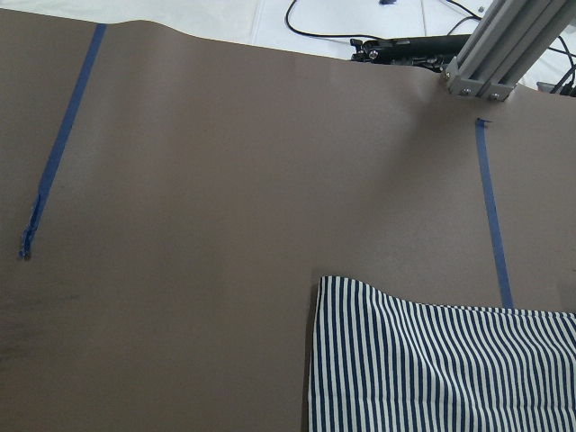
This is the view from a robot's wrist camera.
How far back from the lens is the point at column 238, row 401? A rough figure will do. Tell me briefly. Looks like 30 centimetres.
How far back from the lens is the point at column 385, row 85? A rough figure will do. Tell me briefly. Looks like 45 centimetres.
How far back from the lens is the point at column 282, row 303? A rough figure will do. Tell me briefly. Looks like 33 centimetres.
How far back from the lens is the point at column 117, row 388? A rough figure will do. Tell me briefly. Looks like 29 centimetres.
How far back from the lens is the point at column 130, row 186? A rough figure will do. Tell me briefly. Looks like 36 centimetres.
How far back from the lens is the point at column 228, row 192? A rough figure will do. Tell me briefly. Looks like 37 centimetres.
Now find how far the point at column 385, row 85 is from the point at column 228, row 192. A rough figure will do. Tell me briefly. Estimated: 21 centimetres.
